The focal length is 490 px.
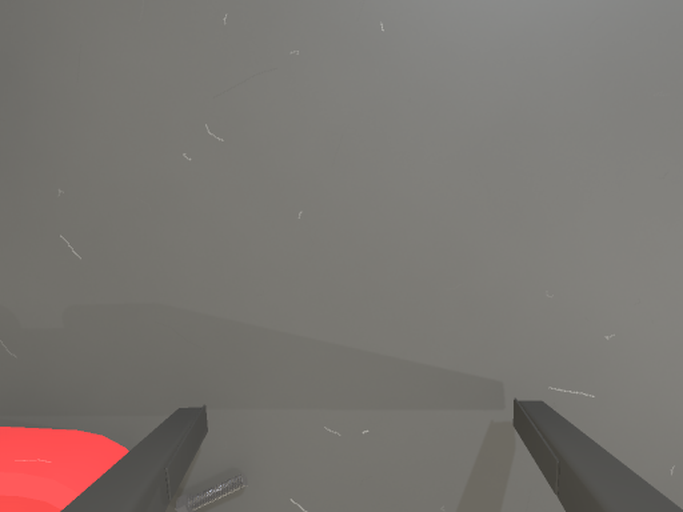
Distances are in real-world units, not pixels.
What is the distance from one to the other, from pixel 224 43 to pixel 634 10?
0.370 feet

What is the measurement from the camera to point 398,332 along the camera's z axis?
14.4 cm

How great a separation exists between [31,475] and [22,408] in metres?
0.032

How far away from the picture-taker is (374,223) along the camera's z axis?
14.1 cm

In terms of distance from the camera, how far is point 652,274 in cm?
14.0

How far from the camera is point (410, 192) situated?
5.52 inches

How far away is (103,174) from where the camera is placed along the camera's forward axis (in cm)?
14.2

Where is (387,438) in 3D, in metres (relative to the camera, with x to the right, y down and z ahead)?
(0.014, 0.055, 0.147)

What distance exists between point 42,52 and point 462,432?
0.538ft

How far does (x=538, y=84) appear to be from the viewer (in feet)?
0.448

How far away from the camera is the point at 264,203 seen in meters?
0.142

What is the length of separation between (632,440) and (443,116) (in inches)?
4.34

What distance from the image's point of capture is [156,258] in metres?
0.144

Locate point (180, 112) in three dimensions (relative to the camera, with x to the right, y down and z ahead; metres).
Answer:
(-0.046, -0.041, 0.140)
